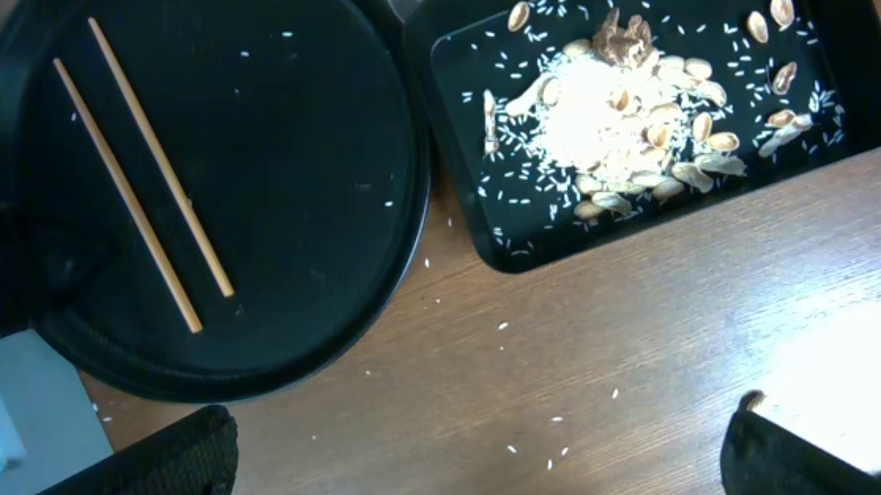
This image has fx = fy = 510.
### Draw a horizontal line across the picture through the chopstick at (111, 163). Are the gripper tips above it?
No.

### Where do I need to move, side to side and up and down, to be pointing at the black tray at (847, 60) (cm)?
Right 23.5 centimetres; up 4.6 centimetres.

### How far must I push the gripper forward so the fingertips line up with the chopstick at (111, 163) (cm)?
31.7 centimetres.

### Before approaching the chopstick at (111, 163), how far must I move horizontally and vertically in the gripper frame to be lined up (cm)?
Left 29.0 centimetres; down 3.4 centimetres.

